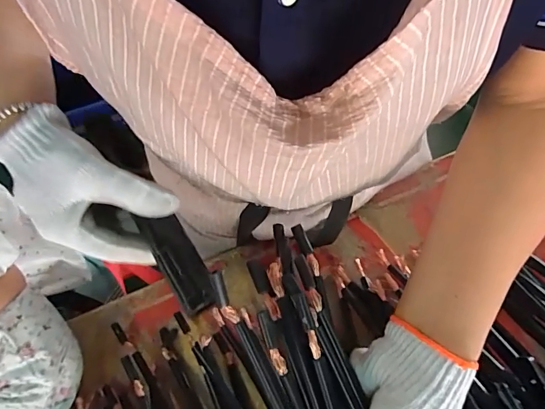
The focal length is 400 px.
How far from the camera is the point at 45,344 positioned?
356 millimetres

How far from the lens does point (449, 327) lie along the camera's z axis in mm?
263

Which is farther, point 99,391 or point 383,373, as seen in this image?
point 99,391

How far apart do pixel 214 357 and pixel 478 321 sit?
29.0cm

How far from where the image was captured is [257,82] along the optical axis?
7.80 inches

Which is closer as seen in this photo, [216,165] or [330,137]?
[330,137]

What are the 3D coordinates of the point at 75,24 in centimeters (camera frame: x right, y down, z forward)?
(-9.9, -8.9, 20.7)

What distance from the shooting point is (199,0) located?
0.633 ft

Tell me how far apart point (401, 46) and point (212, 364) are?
0.39m

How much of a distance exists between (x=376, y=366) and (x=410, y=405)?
3.4cm

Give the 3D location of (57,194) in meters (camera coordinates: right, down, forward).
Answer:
(-0.151, -0.006, 0.283)

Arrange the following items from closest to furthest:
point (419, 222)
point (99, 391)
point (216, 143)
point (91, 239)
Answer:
point (216, 143) → point (91, 239) → point (99, 391) → point (419, 222)

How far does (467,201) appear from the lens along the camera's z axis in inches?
11.14

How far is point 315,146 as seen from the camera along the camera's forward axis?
0.20m

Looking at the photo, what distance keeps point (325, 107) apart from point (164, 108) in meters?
0.09

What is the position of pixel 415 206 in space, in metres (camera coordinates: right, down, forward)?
(0.202, 0.003, 0.565)

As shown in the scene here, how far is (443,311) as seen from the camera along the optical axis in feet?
0.88

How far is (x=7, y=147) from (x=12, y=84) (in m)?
0.06

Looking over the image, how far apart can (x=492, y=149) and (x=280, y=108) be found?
0.17 m

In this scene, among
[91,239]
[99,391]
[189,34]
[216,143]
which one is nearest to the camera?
[189,34]

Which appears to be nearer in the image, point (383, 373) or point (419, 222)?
point (383, 373)

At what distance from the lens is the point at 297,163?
8.63 inches

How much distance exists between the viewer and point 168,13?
0.18 meters
